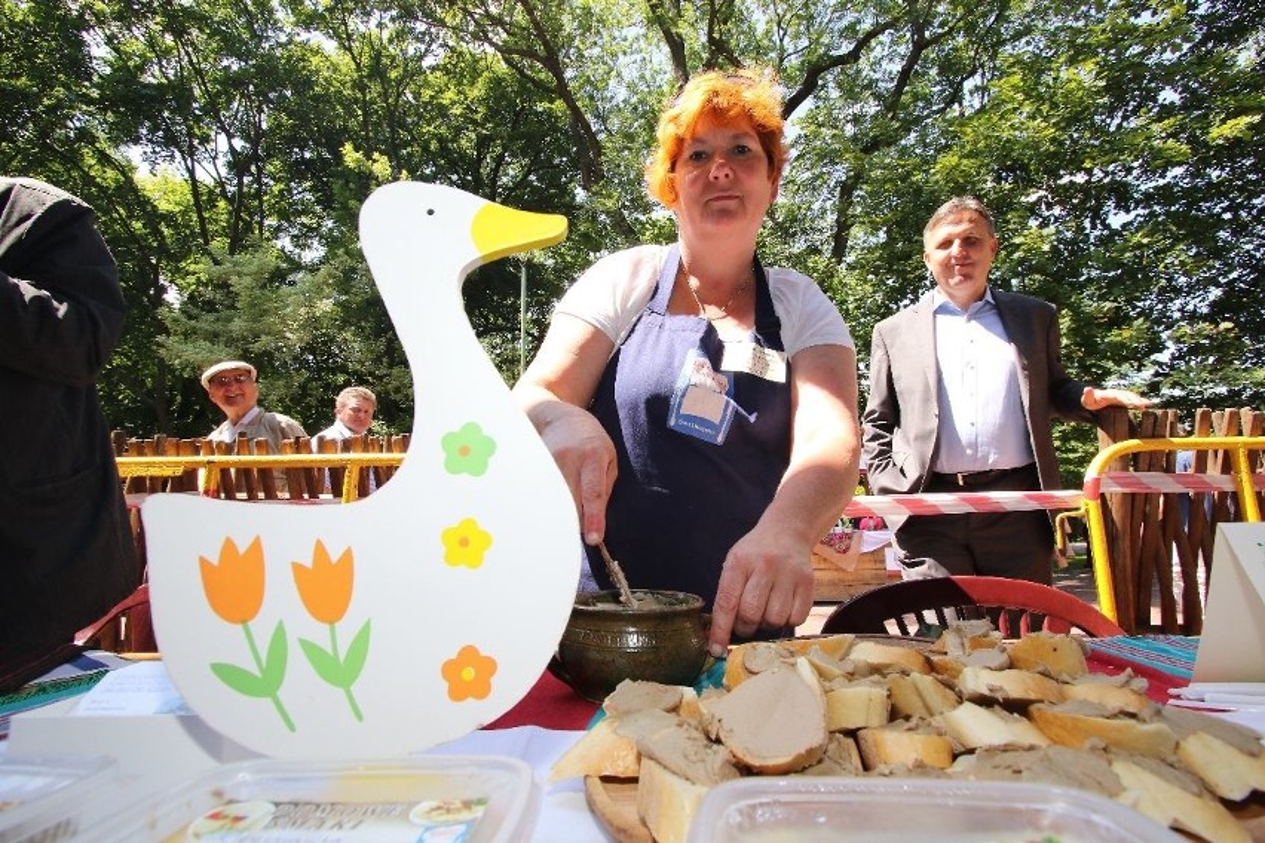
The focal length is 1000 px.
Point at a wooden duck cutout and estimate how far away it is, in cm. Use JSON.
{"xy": [397, 552], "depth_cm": 74.8}
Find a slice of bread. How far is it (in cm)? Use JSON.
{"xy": [1102, 729], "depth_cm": 71.1}
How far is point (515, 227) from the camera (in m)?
0.782
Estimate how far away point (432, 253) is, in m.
0.774
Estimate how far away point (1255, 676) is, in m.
0.942
